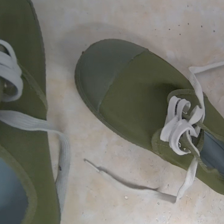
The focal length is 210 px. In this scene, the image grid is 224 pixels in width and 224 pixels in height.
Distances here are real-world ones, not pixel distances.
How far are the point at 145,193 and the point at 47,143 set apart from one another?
0.129 meters

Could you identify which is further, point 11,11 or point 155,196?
point 155,196

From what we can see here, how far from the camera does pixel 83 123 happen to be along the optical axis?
0.253m

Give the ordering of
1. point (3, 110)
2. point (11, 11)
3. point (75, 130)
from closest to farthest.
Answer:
point (3, 110), point (11, 11), point (75, 130)

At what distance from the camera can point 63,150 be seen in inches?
9.60

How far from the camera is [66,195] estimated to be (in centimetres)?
24.1

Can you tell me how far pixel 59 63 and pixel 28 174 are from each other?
0.393ft

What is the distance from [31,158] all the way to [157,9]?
0.229 meters

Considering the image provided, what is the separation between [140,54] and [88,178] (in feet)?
0.471

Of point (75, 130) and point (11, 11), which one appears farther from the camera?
point (75, 130)

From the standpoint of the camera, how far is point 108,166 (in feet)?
0.828

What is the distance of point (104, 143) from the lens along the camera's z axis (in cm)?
25.4

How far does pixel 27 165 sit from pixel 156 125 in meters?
0.124

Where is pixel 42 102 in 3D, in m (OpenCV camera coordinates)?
(-0.059, -0.007, 0.211)

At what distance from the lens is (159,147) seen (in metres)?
0.207

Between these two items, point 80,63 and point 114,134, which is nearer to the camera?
point 80,63

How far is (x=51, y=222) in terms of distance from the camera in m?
0.191

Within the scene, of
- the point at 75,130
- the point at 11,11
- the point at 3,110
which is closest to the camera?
the point at 3,110

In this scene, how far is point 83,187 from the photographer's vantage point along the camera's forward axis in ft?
0.804

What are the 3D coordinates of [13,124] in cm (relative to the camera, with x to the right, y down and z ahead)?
(-6.8, 1.0, 17.6)

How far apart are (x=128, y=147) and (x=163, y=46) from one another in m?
0.137

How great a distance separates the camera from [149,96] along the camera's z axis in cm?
22.7

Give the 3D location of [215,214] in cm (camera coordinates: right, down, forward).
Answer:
(15.5, 14.7, 27.2)
